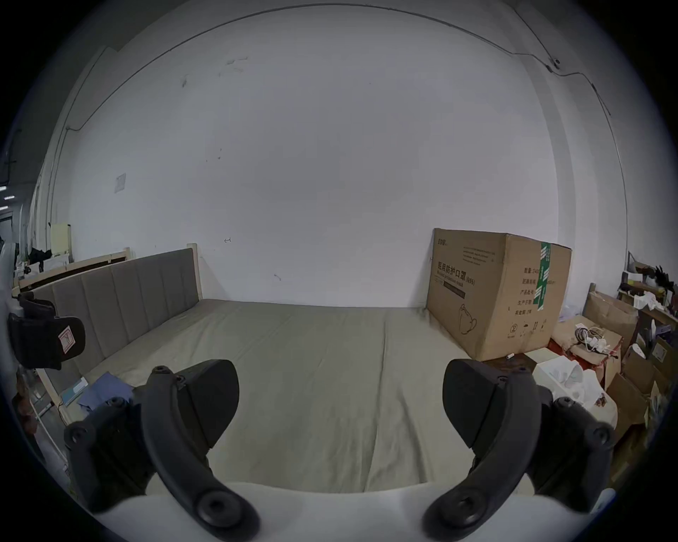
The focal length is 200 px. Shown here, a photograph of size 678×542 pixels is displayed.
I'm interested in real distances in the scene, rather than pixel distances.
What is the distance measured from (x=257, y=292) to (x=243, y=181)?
69.8cm

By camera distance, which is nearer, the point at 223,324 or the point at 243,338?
the point at 243,338

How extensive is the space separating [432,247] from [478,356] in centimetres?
69.0

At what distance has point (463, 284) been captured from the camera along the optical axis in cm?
79.2

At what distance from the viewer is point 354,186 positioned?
41.50 inches

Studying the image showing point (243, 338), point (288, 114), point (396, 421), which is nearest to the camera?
point (396, 421)

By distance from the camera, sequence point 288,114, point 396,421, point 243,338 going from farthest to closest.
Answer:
point 288,114
point 243,338
point 396,421

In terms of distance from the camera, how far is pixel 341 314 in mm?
1070

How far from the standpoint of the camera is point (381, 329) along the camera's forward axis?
912 millimetres

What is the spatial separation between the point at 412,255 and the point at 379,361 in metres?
0.688

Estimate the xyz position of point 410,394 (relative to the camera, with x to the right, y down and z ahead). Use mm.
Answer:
(210, 361, 495)

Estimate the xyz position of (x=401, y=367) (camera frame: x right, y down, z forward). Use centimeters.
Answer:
(21.7, 33.4, 62.6)

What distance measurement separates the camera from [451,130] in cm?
94.0

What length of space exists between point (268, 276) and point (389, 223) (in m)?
0.783

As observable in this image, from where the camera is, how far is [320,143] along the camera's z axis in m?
1.002

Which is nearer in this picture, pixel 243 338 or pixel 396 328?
pixel 243 338

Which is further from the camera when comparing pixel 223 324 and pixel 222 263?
pixel 222 263

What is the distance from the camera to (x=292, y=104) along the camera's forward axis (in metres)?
0.941

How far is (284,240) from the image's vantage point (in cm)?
112.4

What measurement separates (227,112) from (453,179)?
60.68 inches

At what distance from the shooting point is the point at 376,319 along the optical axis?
1012 millimetres

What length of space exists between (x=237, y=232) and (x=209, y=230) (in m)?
0.214

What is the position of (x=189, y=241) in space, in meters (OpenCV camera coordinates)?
(-1.019, -0.207, 1.118)
